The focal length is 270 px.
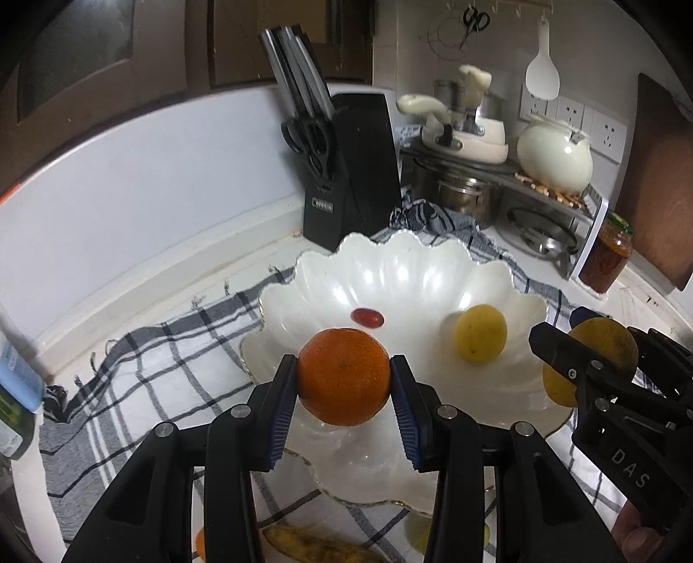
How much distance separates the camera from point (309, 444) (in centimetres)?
15.6

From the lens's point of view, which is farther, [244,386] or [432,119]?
[432,119]

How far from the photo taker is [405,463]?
0.173m

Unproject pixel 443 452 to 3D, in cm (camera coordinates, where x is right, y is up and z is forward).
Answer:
(2.8, -4.4, 6.1)

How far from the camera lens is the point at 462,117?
1.149 feet

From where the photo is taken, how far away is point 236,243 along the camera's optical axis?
14.83 inches

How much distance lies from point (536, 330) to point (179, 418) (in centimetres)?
29.5

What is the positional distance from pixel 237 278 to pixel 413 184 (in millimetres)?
372

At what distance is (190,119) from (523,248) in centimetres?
59.4

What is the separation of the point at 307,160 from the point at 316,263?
0.521 ft

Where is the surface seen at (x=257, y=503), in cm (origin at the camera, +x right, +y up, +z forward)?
(-6.7, -16.5, 15.4)

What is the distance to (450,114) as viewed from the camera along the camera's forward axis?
359 millimetres

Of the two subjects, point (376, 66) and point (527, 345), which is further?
point (376, 66)

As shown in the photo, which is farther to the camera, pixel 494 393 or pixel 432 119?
pixel 432 119

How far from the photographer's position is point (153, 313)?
301 millimetres

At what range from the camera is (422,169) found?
0.447m

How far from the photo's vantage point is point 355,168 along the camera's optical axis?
1.059ft

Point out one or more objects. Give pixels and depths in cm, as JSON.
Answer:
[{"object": "bowl", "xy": [389, 260], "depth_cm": 30.5}]
